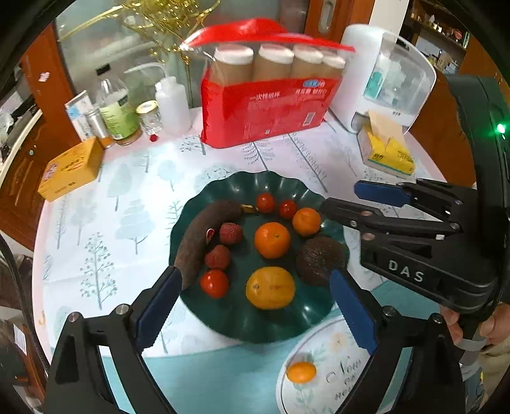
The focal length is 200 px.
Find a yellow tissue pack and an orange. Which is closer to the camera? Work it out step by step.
Yellow tissue pack: at (392, 157), depth: about 33.3 cm
Orange: at (271, 240), depth: about 23.4 cm
Comparison: 23.4 < 33.3
Closer to the camera: orange
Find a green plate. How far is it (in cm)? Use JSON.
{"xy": [231, 315], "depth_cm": 21.7}
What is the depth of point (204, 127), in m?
0.315
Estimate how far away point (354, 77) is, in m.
0.305
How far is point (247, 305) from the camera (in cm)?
22.9
